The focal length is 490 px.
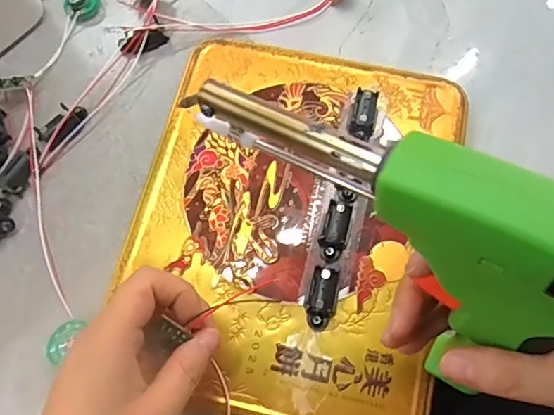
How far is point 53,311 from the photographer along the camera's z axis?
30.6cm

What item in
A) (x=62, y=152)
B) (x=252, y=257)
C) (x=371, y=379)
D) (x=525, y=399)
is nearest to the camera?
(x=525, y=399)

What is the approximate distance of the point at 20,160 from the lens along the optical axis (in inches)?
12.88

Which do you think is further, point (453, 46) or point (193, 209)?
point (453, 46)

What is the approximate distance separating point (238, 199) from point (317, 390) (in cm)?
12.2

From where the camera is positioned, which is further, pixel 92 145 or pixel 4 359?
pixel 92 145

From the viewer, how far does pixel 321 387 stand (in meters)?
0.270

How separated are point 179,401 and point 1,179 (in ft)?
0.646

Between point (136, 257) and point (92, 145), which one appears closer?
point (136, 257)

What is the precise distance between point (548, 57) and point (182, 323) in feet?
1.040

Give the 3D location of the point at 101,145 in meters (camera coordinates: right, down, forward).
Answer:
(-0.120, -0.042, 0.343)

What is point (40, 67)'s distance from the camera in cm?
36.2

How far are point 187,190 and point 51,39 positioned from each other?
0.171m

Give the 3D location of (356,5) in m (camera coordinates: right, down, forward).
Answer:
(0.060, -0.152, 0.369)

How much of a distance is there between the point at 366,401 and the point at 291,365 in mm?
45

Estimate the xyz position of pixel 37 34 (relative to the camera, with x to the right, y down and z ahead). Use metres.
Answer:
(-0.178, -0.129, 0.375)

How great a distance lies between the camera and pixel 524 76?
1.139 ft

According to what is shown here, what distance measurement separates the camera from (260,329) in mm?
283

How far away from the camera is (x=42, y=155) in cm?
33.6

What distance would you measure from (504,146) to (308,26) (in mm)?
166

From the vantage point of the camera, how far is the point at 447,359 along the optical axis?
0.632 ft

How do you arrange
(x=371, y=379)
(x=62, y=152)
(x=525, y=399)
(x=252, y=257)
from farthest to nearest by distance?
(x=62, y=152)
(x=252, y=257)
(x=371, y=379)
(x=525, y=399)

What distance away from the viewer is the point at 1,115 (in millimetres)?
344
